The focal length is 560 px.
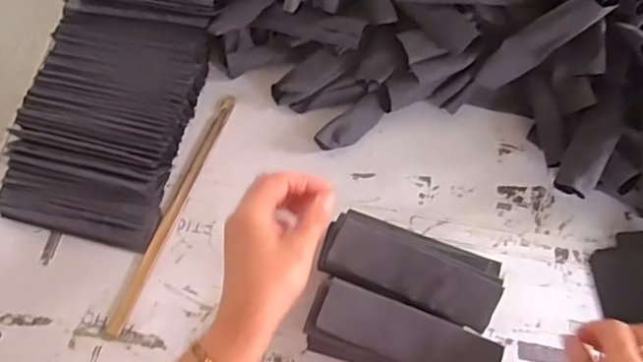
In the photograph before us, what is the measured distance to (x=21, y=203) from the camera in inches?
21.60

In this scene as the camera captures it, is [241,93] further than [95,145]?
Yes

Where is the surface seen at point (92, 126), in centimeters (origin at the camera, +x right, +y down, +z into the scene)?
(-23.0, -5.5, 56.0)

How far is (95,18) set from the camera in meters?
0.59

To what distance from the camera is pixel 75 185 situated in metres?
0.55

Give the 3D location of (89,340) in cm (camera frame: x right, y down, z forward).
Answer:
(-21.1, 14.5, 50.7)

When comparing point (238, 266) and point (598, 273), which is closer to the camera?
point (238, 266)

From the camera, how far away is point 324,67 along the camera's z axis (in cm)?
59.8

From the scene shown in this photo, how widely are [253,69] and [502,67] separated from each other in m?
0.27

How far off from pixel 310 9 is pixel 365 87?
107mm

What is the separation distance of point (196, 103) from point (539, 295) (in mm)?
406

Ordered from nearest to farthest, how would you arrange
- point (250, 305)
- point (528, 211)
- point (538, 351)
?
point (250, 305)
point (538, 351)
point (528, 211)

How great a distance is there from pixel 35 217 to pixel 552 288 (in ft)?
1.67

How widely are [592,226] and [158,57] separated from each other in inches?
18.69

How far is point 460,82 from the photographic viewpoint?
1.961ft

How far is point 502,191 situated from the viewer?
0.58m

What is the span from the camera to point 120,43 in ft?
1.91

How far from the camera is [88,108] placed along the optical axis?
1.857 ft

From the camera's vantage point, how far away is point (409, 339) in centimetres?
46.9

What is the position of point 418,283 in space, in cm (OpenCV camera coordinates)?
(8.6, 9.1, 49.4)

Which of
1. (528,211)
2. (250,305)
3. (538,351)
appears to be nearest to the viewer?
(250,305)

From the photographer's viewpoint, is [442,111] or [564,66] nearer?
[564,66]

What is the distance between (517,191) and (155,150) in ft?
1.22
